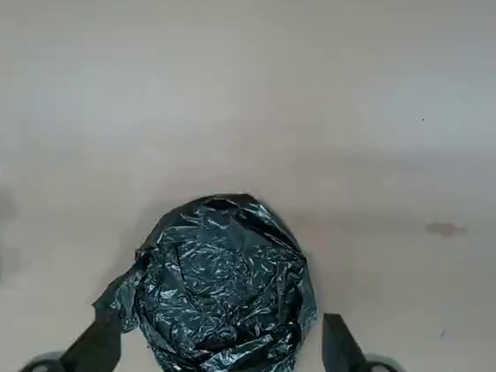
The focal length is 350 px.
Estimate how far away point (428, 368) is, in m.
0.65
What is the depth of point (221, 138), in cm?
56.5
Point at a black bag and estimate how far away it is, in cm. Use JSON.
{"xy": [217, 290], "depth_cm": 61.9}
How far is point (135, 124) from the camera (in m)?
0.56
